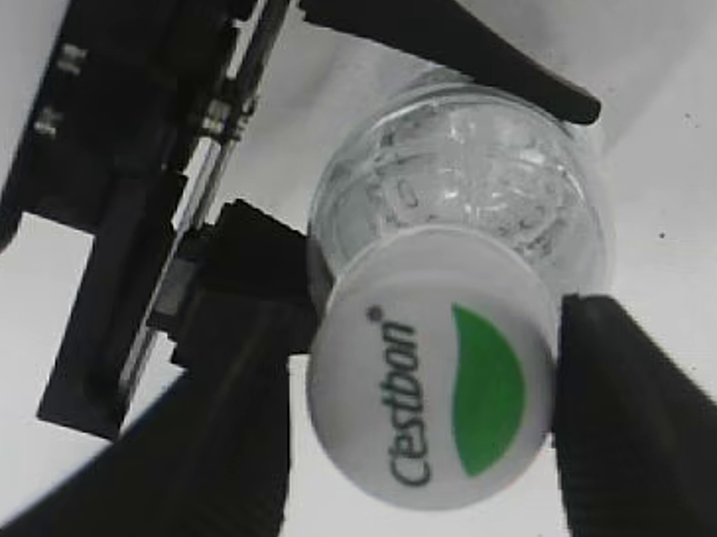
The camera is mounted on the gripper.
**Question:** how far is the point at (75, 44) from the cap at (434, 396) in real life
(Unit: metres)
**Answer:** approximately 0.096 m

**Question:** Report the depth difference of the point at (213, 144) with respect to the cap at (434, 396). (Unit: metres)
**Answer:** approximately 0.093 m

**Question:** From this vantage point, how far off is the point at (264, 404) (metres)?
**Answer:** approximately 0.107 m

**Question:** How much distance separates the camera from the point at (75, 44) (metres)?
**Answer:** approximately 0.169 m

**Question:** is the camera less than 0.03 m away from the point at (192, 532)
Return a boolean.
**Answer:** false

**Question:** How far into the scene is the point at (538, 199), counting from the camera (metres)?
**Answer:** approximately 0.168 m

**Question:** Camera-to-point at (534, 205) range (metres)?
**Answer:** approximately 0.167 m

